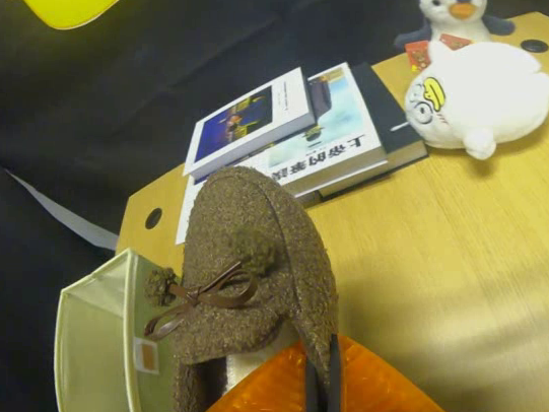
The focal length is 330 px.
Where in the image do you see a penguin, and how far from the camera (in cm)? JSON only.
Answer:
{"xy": [452, 5], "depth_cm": 30.9}

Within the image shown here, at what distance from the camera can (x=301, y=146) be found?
0.449 meters

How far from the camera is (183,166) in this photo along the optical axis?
30.61 inches

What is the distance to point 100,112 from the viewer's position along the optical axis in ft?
2.415

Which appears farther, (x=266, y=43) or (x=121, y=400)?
(x=266, y=43)

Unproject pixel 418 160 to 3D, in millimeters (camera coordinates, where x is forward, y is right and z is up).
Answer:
(408, 189, 70)

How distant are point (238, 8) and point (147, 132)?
41.6 centimetres

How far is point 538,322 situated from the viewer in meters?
0.226

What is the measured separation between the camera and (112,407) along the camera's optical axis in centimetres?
36.0

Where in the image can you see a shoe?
(254, 279)

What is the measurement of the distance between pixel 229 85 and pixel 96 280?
55.1 centimetres

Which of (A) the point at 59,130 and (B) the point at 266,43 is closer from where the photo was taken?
(B) the point at 266,43

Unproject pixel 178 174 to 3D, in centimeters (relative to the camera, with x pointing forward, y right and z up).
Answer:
(77.2, -23.2, 8.7)

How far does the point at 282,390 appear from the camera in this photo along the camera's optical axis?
10.0 cm

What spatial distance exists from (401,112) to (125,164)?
2.451 ft

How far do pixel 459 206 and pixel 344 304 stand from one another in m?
0.188

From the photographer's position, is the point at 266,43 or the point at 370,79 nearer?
the point at 370,79

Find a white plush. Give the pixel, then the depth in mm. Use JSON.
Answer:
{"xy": [477, 97], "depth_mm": 305}

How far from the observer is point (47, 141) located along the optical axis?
0.775 m

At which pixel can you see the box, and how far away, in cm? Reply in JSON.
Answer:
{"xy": [96, 361], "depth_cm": 39.4}

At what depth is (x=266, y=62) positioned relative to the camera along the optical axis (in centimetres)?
67.4
